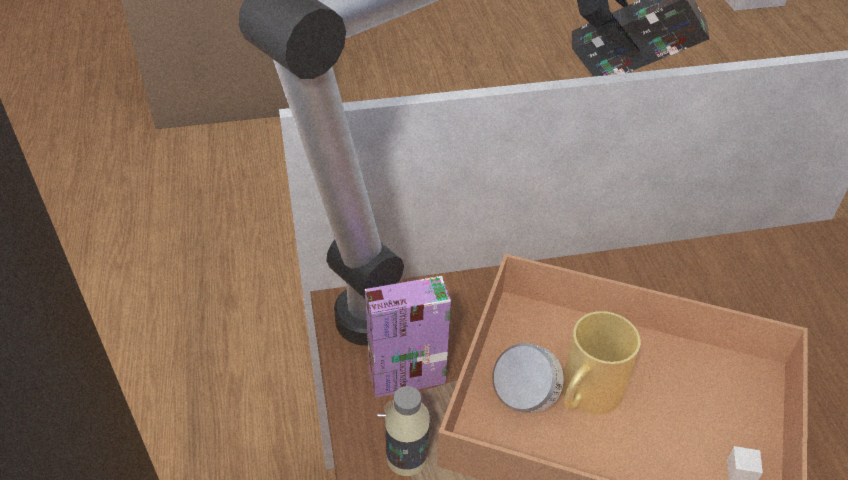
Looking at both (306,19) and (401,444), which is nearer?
(306,19)

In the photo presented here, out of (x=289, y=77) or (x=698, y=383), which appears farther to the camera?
(x=698, y=383)

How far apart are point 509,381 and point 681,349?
261mm

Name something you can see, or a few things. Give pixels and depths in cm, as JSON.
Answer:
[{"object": "can", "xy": [527, 378], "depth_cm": 101.6}, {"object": "box", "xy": [647, 31], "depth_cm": 120.6}]

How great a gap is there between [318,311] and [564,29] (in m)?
2.29

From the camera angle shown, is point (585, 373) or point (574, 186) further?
point (574, 186)

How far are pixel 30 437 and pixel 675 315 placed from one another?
2.602 ft

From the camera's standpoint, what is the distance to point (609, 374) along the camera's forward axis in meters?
0.98

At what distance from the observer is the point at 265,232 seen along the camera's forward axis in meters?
2.34

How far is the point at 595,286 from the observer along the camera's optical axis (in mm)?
1121

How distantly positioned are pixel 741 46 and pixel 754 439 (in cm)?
240.7

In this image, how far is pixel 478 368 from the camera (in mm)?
1091

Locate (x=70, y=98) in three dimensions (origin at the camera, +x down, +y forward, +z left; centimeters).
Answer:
(-47.6, 277.8, 118.9)

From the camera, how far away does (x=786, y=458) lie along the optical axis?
0.99 metres

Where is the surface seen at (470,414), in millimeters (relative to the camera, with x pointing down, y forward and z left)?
(220, 1041, -59)

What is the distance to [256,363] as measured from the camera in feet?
6.62

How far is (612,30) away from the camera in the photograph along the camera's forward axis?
3.647ft

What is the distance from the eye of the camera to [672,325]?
112.4 cm
